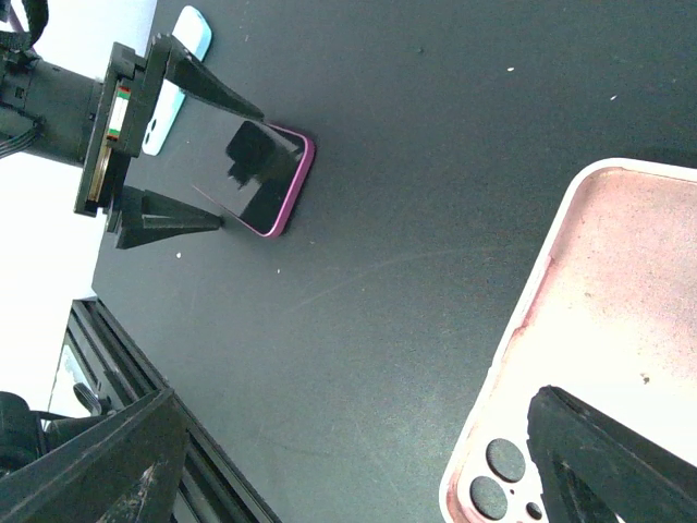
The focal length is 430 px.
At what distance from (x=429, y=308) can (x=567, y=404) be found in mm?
120

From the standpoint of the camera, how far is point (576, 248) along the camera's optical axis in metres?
0.156

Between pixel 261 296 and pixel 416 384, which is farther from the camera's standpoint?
pixel 261 296

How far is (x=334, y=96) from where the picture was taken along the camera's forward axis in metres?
0.269

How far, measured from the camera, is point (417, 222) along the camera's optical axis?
211 millimetres

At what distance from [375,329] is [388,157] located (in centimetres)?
9.2

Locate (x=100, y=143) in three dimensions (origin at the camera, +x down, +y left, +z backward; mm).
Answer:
(-72, 146, -254)

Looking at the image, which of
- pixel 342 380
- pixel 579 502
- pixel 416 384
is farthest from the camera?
pixel 342 380

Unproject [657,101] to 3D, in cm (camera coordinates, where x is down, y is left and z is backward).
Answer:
(-5.6, -10.9, -14.6)

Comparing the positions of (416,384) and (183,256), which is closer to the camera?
(416,384)

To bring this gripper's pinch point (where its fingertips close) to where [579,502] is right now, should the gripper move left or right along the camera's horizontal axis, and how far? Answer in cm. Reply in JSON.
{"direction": "right", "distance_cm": 4.1}

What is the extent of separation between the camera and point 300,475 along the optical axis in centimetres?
24.5

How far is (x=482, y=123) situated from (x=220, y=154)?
0.234 m

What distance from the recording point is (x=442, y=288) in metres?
0.196

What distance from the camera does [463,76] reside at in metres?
0.203

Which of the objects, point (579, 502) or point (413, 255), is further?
point (413, 255)

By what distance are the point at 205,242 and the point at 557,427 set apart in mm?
328

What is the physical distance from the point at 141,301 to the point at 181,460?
39.6cm

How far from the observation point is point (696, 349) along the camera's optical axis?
12.9 cm

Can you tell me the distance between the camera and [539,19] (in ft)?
0.590

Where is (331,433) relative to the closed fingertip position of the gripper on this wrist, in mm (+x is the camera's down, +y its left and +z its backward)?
(59, 10, -136)

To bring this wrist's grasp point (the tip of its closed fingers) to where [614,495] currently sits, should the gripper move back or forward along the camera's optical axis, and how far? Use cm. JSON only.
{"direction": "back", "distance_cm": 3.1}

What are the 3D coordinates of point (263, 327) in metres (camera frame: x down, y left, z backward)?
(0.044, 0.055, -0.289)

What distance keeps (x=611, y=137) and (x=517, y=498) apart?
138 millimetres

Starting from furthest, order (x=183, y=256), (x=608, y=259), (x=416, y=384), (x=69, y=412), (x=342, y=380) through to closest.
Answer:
(x=69, y=412) → (x=183, y=256) → (x=342, y=380) → (x=416, y=384) → (x=608, y=259)

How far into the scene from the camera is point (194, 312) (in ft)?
1.181

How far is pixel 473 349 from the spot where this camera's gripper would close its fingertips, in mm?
101
